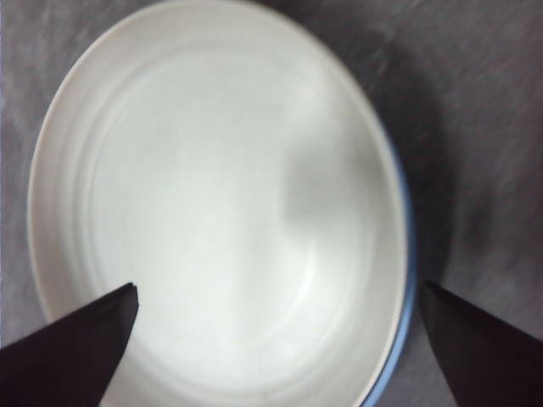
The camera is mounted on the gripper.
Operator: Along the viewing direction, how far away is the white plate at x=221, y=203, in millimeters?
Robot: 200 mm
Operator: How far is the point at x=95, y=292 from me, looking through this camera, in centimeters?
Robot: 22.7 cm
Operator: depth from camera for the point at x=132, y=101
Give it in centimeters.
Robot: 20.6 cm
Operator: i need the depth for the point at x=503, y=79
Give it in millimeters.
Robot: 146 mm
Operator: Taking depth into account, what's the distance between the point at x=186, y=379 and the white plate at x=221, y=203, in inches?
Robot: 3.8 in
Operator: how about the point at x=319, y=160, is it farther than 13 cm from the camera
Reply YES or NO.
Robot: YES
